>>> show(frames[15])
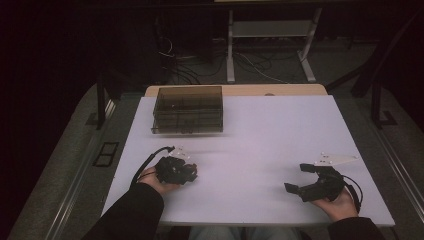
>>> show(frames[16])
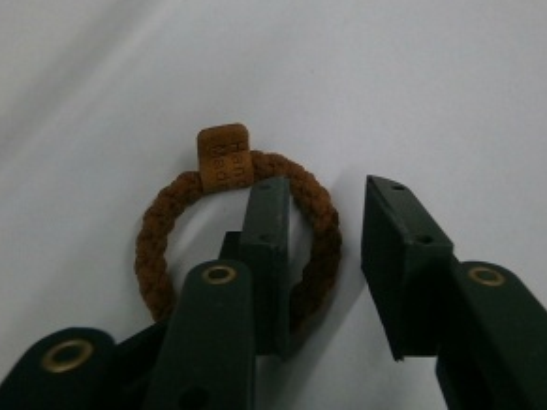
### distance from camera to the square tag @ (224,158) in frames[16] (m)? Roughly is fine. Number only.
0.11

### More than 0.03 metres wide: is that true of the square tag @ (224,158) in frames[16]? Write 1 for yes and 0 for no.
0

